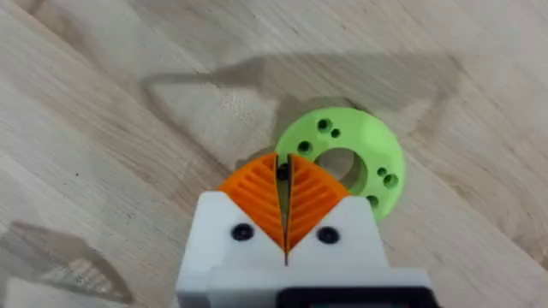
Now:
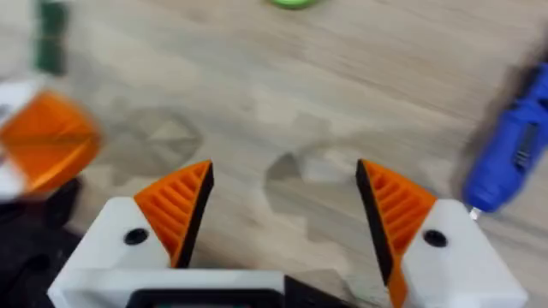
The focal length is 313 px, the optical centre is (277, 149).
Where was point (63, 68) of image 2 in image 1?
out of view
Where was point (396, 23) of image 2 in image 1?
[447, 292]
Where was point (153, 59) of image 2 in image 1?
[64, 213]
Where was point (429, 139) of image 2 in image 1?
out of view
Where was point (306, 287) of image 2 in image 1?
out of view
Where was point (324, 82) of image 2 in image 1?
out of view
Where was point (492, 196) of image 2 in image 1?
out of view
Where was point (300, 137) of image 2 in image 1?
out of view
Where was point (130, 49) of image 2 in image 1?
[24, 180]
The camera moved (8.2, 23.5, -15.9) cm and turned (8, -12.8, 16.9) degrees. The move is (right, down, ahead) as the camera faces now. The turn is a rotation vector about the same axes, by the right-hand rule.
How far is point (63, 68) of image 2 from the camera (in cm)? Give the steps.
Same point in image 1: out of view, so can't triangulate
Estimated depth ≈ 43.3 cm
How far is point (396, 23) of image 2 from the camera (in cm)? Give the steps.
Same point in image 1: (447, 292)
Lens distortion: small
Corrected for the turn = (447, 292) rotated by (-8, 12.8, -16.9) degrees = (625, 298)
Parallax in y = 298 − 23 = 275 px
Pixels from centre = 298 − 149 = 149 px
Depth = (focal length × move down − pixels from centre × move ahead) ÷ parallax = (313 × 23.5 − 149 × (-15.9)) ÷ 275 = (7355.5 − (-2369.1)) ÷ 275 = 9724.6 ÷ 275 = 35.4 cm
